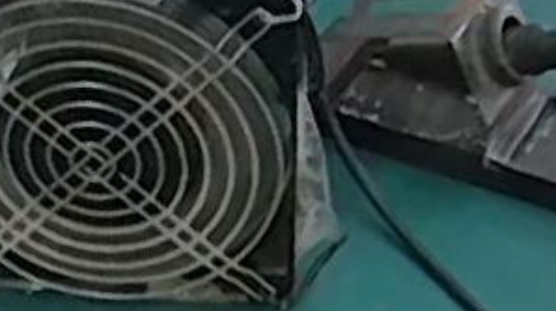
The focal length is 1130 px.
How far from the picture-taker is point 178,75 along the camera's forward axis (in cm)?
39.0

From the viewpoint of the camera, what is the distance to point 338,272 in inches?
18.57

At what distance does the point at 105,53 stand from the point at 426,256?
0.564 ft

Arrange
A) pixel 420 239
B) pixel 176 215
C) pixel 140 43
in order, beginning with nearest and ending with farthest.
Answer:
pixel 140 43, pixel 176 215, pixel 420 239

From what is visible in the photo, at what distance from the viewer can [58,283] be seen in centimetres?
45.8

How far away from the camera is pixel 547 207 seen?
50.5 centimetres

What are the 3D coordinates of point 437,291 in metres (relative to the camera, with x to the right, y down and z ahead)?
(0.064, 0.055, 0.463)

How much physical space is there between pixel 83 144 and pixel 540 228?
209 mm

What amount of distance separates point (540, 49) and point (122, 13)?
0.21 metres

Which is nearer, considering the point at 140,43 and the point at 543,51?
the point at 140,43

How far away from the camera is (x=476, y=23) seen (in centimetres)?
50.3

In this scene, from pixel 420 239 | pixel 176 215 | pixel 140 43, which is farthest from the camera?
pixel 420 239

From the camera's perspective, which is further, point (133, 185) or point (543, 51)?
point (543, 51)

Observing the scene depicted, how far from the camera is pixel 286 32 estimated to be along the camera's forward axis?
0.38 meters

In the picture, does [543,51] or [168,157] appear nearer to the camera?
[168,157]

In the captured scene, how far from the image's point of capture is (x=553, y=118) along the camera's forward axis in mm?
549

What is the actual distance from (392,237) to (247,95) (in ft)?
0.42

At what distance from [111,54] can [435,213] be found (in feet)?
0.61

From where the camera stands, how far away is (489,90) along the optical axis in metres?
0.50

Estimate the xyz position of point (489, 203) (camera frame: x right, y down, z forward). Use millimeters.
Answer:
(94, 22, 512)

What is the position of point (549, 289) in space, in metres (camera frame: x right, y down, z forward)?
(0.111, 0.055, 0.469)

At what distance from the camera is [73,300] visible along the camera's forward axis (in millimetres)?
459

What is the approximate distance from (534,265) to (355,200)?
8.0cm
